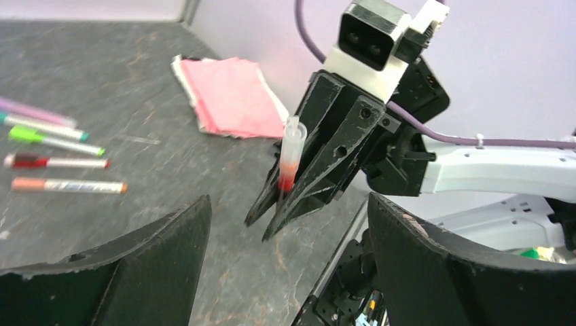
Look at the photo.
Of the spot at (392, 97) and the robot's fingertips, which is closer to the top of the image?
the spot at (392, 97)
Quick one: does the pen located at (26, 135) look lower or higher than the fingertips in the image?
higher
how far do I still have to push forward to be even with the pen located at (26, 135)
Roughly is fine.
approx. 20 centimetres
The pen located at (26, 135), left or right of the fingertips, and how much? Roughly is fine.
left by 36 centimetres
